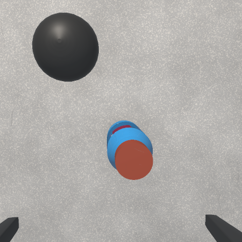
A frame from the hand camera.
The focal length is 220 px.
Depth comparison of pixel 140,185 and the bottle at 130,150: the farther is pixel 140,185.
Pixel 176,93 is more remote from the camera than the ball at 65,47 by 7.9 centimetres.
A string stretched from the bottle at 130,150 to the ball at 65,47 would measure 10.6 centimetres.
The camera is separated from pixel 143,70 by 26.0 centimetres.
Looking through the camera, pixel 170,39 is about 25.7 centimetres away.
Looking through the camera, pixel 40,224 is about 27.4 centimetres away.
